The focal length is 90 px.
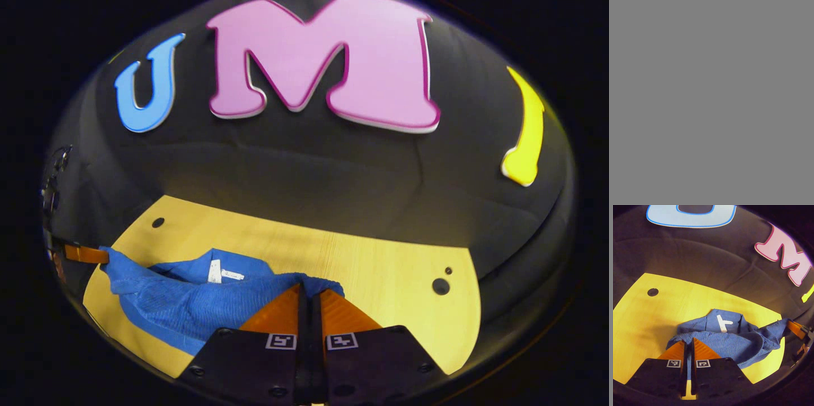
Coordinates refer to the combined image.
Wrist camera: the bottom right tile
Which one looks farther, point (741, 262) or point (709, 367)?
point (741, 262)

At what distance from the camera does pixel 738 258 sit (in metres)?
0.292

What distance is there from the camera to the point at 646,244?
0.191 metres

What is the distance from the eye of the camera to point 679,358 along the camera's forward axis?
0.077m

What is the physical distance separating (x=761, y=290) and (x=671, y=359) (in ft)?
1.588

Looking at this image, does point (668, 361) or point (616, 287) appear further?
point (616, 287)

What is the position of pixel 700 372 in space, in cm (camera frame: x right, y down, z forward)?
(-0.6, 6.3, 5.4)

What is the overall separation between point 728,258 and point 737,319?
0.305 meters

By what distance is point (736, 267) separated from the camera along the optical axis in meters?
0.341

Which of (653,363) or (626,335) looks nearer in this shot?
(653,363)

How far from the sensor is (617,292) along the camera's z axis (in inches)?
12.72

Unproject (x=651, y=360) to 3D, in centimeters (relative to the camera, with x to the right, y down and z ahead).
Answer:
(-5.5, 6.3, 5.6)

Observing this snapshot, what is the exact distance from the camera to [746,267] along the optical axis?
0.325 m

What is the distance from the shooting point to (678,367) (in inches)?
2.28

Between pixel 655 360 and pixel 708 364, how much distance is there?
0.171 ft

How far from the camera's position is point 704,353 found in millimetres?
93

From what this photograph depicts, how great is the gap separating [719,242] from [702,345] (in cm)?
34.0
